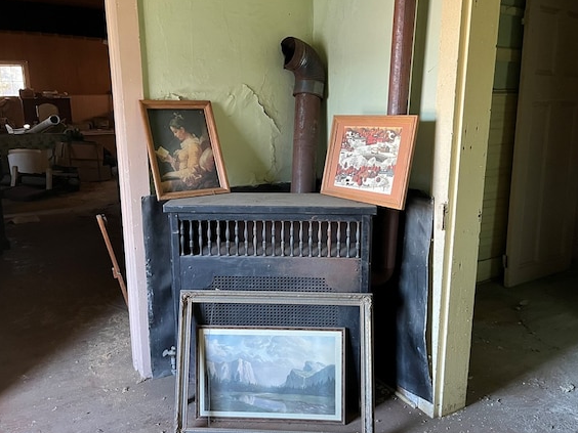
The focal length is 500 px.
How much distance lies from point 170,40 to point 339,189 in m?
0.92

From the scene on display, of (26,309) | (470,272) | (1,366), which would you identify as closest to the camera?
(470,272)

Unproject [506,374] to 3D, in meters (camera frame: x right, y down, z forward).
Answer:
(1.00, 0.72, 2.32)

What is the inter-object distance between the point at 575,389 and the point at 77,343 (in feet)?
7.82

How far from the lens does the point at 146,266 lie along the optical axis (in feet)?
6.97

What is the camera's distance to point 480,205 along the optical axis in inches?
73.7

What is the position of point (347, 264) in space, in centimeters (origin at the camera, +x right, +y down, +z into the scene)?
(22, 18, 188)

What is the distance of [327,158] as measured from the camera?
2.10 m

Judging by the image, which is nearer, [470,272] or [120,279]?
[470,272]

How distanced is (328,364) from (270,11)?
1.53 meters

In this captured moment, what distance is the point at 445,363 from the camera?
6.44ft

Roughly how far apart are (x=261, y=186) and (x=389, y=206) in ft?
2.34

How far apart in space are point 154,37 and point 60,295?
77.6 inches

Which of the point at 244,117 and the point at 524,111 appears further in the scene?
the point at 524,111

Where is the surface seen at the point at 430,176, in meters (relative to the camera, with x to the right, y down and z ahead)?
(0.53, -0.15, 1.88)

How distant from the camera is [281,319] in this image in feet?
6.29

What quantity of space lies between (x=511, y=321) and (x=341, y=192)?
1494 mm

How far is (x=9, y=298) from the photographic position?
10.4 ft

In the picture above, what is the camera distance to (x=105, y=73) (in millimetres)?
10507

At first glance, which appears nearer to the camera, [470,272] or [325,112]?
[470,272]

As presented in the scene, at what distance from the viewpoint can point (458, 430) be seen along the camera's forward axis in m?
1.91

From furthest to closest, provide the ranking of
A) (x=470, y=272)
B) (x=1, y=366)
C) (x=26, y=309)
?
(x=26, y=309)
(x=1, y=366)
(x=470, y=272)

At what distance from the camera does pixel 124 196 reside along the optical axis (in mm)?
2104
